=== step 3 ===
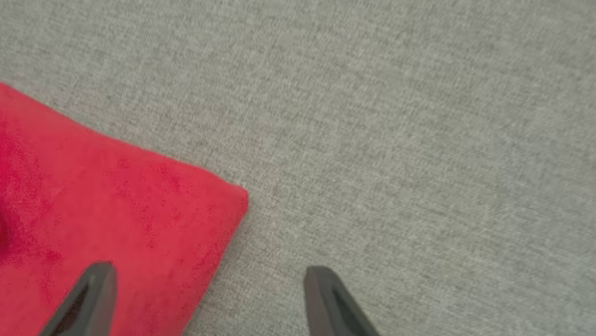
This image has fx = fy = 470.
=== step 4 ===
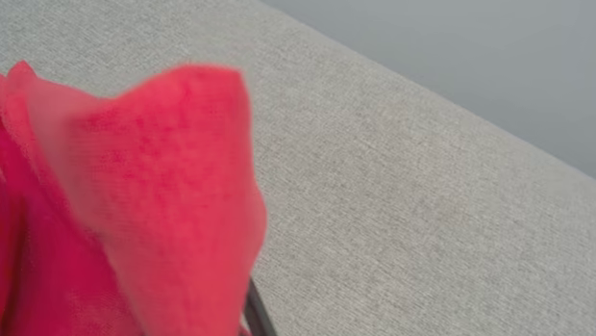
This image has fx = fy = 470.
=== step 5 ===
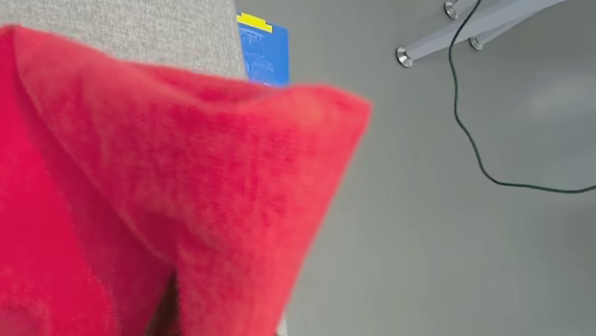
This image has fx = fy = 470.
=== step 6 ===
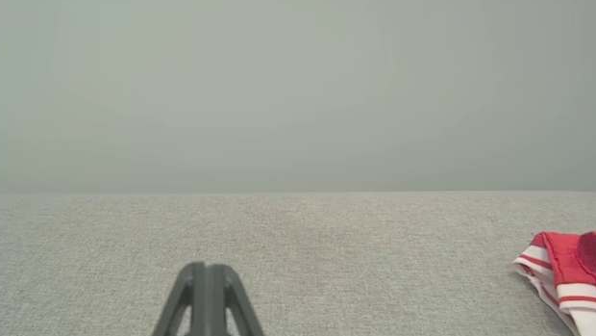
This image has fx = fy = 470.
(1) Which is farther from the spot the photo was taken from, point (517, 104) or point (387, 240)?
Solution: Point (517, 104).
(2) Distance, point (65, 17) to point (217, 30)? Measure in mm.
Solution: ~200 mm.
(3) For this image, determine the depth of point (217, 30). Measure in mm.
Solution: ~596 mm.
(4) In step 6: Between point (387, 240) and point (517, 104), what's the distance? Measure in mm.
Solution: ~333 mm.
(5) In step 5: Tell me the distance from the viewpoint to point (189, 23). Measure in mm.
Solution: ~248 mm.
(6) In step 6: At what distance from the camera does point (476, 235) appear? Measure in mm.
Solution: ~394 mm.
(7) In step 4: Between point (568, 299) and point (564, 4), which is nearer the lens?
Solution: Point (568, 299).
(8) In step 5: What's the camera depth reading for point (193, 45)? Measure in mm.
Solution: ~244 mm.
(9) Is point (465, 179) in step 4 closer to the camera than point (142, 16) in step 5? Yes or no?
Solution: No.
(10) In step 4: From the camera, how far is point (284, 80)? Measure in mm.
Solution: ~339 mm.
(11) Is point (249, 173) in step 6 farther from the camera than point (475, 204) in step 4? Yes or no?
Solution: Yes.
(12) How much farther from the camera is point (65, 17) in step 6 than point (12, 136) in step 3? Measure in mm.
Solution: 437 mm.
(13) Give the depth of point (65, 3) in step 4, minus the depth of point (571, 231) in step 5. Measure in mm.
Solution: -930 mm.
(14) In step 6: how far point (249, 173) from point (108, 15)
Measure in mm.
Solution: ~277 mm.
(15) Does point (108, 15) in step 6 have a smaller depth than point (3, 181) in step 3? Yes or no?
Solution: No.
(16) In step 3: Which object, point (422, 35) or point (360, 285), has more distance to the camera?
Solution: Point (422, 35).
